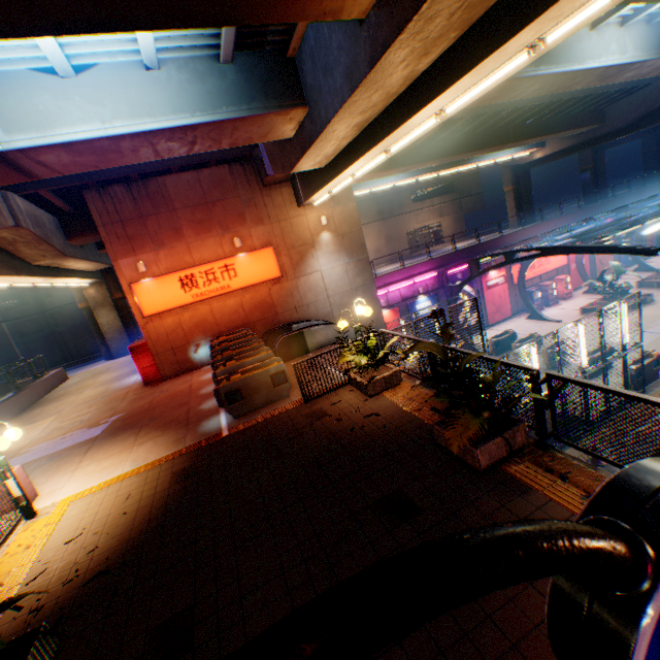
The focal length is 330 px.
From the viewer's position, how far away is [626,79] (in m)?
16.0

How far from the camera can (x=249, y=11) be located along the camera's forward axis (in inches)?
204

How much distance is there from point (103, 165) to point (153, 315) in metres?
7.38

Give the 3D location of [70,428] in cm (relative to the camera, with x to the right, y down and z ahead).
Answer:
(-998, 379, 1270)

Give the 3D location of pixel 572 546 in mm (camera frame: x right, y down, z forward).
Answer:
(396, 352, 538)

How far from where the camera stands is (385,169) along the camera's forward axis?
2230cm

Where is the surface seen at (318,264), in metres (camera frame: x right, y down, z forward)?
(-0.64, -3.54, 17.83)

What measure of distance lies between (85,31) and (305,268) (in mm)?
13156

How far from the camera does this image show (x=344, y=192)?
17.8 meters

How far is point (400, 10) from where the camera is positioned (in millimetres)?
5227

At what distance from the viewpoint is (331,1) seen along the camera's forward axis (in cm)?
545

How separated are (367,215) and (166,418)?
4049 centimetres

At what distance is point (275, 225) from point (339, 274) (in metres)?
4.29

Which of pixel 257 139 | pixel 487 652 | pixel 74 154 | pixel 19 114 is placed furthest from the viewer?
pixel 257 139

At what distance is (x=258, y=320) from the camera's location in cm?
1708

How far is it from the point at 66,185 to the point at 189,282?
598cm

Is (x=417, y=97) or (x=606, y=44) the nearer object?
(x=417, y=97)

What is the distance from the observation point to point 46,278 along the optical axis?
16.8 m

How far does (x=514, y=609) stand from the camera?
3.28 metres

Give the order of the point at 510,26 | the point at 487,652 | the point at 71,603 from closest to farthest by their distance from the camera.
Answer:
the point at 487,652 → the point at 71,603 → the point at 510,26

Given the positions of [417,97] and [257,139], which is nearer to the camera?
[417,97]

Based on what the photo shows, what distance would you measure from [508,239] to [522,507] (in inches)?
1124
